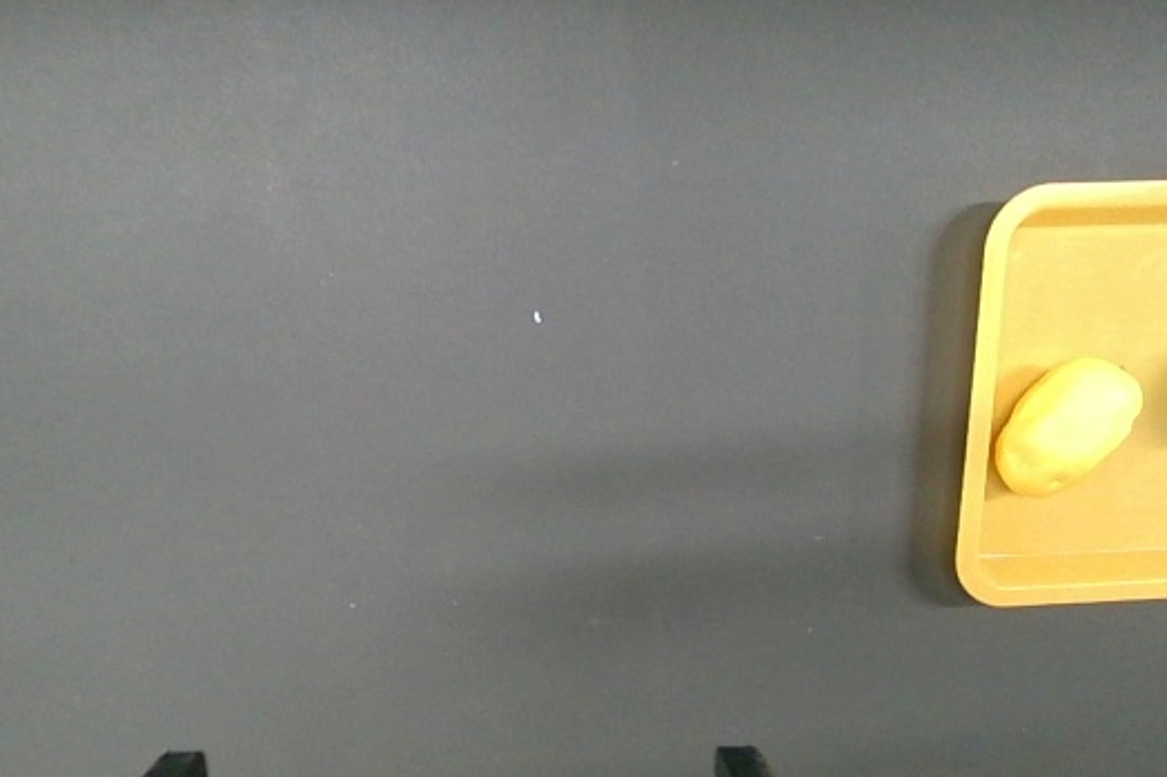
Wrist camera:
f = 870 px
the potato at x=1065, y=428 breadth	5.9 cm.
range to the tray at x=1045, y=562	58.2 cm.
